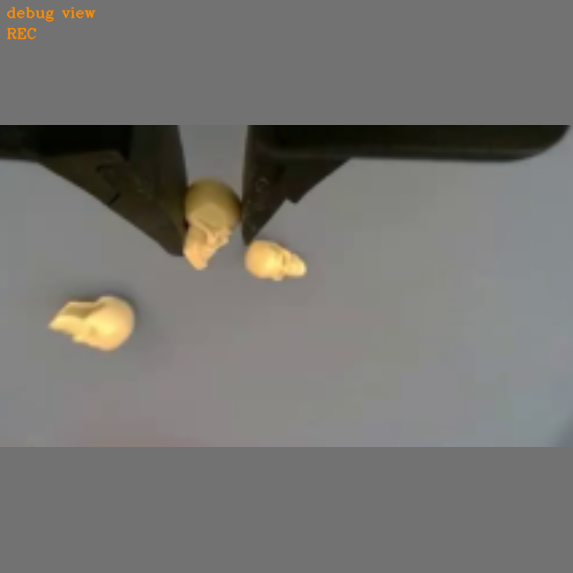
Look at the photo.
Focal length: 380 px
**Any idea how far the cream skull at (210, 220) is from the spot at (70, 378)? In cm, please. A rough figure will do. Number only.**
13

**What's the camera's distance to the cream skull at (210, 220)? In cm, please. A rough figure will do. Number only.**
10

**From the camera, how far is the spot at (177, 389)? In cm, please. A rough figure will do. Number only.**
18

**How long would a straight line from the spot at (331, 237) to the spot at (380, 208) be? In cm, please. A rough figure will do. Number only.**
2

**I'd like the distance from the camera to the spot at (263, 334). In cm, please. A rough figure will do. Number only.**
18

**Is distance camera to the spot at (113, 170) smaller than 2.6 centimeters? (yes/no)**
no

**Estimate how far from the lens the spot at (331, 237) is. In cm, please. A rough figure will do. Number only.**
16

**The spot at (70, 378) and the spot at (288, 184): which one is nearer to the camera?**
spot at (288, 184)

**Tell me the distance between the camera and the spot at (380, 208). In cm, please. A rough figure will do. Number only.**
16

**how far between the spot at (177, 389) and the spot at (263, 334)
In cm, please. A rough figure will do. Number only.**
5

